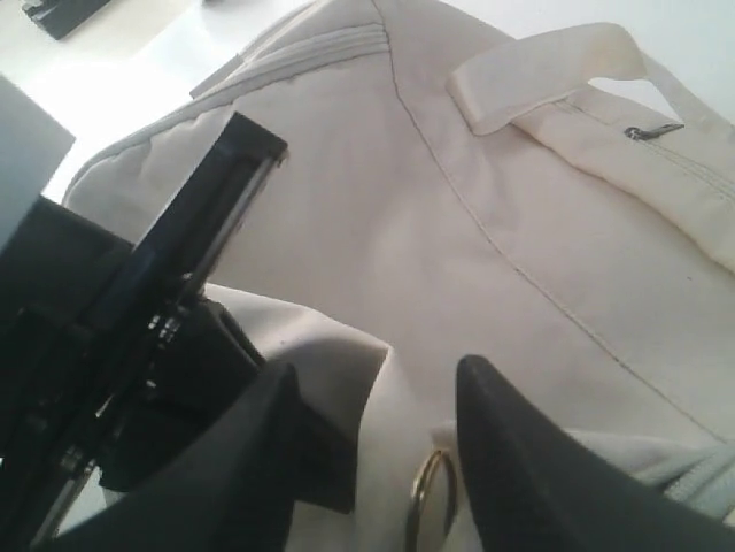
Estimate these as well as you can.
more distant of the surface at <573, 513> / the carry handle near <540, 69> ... the carry handle near <540, 69>
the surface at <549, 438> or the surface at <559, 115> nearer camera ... the surface at <549, 438>
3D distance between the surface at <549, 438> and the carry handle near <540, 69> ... 30 centimeters
